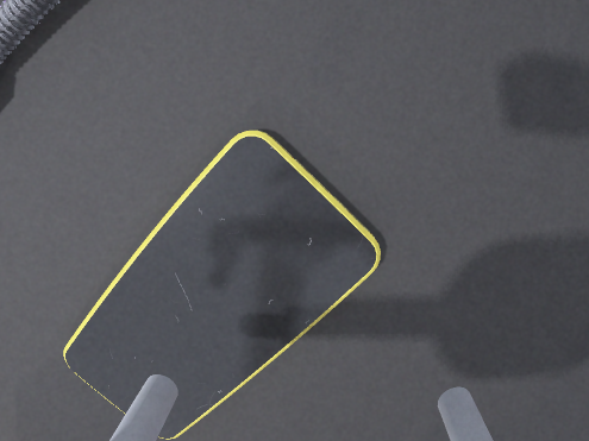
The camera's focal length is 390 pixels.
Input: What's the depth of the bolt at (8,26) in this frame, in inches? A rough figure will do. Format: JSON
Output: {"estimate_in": 5}
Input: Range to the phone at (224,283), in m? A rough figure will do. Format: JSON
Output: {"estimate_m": 0.15}
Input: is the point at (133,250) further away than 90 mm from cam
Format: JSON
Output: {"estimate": true}
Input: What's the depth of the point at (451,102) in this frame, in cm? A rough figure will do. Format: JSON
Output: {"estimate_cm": 14}
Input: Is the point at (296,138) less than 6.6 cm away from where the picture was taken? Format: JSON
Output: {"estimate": false}
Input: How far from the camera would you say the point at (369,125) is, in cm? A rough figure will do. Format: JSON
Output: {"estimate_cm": 14}
